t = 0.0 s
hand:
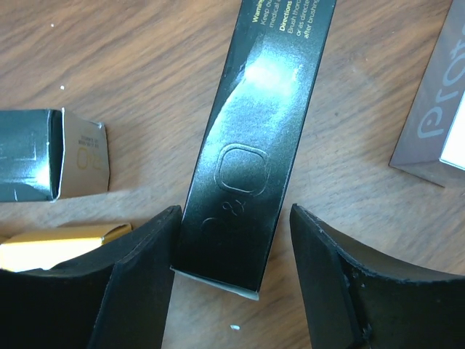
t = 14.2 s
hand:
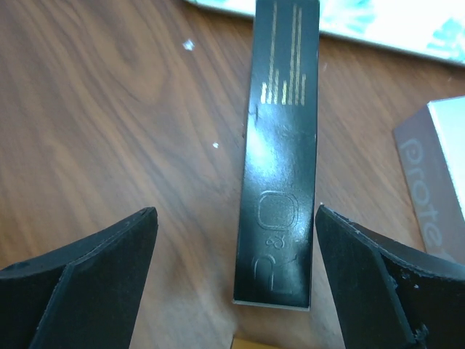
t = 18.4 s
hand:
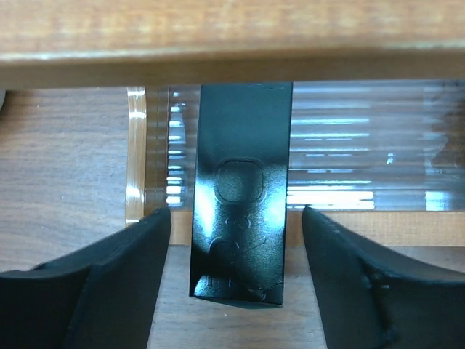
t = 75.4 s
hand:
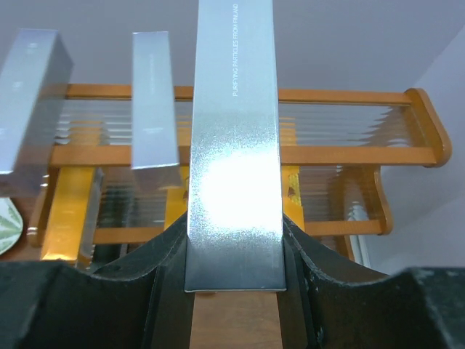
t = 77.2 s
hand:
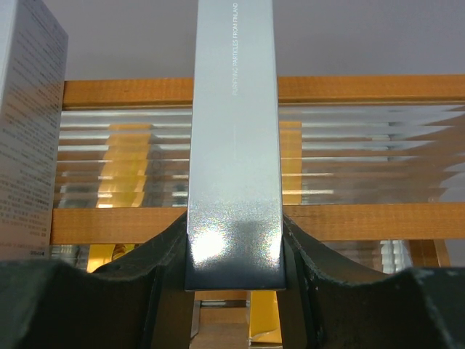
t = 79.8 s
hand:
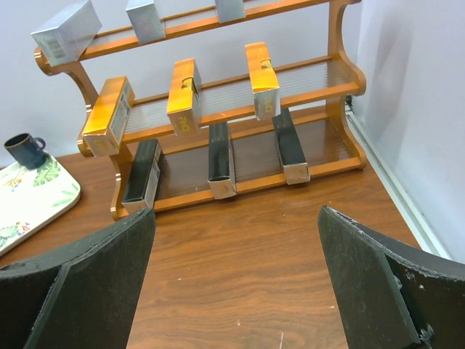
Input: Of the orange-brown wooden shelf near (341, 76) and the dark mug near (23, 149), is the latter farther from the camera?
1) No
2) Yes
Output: 2
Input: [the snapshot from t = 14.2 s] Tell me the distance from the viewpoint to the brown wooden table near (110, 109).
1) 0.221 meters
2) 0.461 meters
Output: 1
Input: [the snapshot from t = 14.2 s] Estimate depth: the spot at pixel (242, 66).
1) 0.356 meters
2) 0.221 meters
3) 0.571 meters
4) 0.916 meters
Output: 2
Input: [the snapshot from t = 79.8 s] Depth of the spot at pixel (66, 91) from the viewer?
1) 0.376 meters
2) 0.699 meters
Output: 2
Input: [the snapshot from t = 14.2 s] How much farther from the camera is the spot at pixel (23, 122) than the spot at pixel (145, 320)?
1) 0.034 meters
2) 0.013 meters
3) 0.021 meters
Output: 1
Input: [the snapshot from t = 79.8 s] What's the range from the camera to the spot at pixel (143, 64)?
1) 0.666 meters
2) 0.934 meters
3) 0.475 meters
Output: 1
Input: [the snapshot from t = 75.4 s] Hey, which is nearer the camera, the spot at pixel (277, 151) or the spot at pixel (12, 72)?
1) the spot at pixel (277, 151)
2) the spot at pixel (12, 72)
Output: 1
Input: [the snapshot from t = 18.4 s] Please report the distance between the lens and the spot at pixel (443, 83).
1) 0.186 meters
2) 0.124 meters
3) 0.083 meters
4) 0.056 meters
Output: 1
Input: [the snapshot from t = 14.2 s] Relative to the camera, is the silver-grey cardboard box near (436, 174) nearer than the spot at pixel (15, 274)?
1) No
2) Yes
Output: 1
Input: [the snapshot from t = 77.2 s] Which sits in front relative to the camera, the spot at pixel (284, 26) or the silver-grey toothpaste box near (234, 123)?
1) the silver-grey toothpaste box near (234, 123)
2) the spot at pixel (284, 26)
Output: 1
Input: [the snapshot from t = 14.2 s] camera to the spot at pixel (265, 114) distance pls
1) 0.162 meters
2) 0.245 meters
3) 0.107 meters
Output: 1
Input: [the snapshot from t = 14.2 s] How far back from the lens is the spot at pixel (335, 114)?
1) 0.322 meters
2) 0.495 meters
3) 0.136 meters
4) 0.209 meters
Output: 4
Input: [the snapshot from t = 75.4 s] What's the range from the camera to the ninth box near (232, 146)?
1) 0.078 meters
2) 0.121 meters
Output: 2
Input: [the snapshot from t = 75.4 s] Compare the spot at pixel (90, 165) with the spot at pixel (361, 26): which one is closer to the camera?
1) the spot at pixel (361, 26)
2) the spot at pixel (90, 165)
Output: 2
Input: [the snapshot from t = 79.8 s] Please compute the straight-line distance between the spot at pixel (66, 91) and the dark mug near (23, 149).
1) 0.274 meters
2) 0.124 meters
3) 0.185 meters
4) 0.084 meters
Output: 3
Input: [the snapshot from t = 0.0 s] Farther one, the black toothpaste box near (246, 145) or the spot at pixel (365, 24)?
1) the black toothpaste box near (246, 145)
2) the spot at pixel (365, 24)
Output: 2
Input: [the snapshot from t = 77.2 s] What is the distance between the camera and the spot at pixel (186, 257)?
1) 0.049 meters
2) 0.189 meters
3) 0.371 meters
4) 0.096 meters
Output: 4
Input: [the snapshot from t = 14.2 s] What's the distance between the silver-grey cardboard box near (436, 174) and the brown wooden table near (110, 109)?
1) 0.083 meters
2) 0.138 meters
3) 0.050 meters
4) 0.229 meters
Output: 4
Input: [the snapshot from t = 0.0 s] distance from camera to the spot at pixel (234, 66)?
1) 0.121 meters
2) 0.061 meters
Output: 1
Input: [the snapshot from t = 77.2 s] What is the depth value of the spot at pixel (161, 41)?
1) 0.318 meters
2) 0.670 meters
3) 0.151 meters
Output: 1
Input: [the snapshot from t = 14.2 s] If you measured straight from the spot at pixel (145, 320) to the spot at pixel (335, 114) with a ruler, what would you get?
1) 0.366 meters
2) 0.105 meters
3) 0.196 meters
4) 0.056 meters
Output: 3
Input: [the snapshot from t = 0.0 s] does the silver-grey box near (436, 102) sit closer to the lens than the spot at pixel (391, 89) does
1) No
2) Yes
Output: 2
